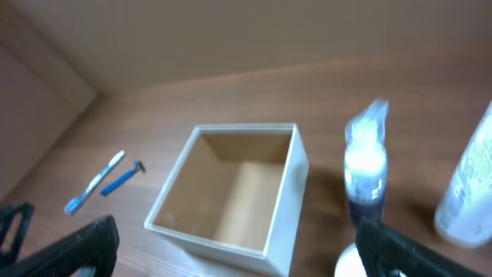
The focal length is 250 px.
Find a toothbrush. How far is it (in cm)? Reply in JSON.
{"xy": [75, 203], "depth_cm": 60.2}
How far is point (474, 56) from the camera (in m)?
0.454
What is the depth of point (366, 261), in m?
0.089
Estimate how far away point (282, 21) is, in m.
0.560
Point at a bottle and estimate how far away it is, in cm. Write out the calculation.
Location: (366, 157)
Endpoints: (344, 162), (386, 162)
Apparent size = 386 - 344 = 42 px
Real size: about 4.2 cm
Distance from the camera = focal length * real size / apparent size = 250 * 4.2 / 42 = 25.0 cm
